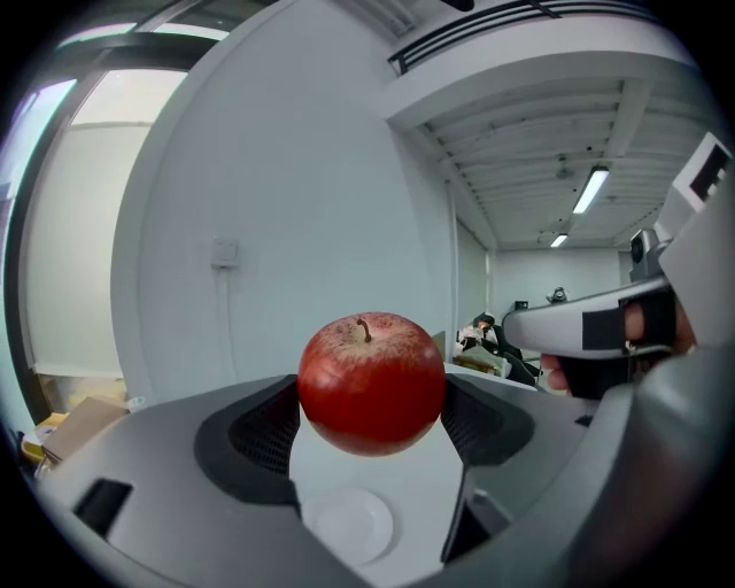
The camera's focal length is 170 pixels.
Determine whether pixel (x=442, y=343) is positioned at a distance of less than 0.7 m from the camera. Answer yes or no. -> No
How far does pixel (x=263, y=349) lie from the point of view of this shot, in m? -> 0.539 m
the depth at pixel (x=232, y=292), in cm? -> 46.7 cm
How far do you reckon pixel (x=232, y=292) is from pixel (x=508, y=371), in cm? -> 199.1 cm
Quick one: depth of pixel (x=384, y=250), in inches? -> 38.2 in
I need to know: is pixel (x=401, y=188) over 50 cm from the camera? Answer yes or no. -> Yes
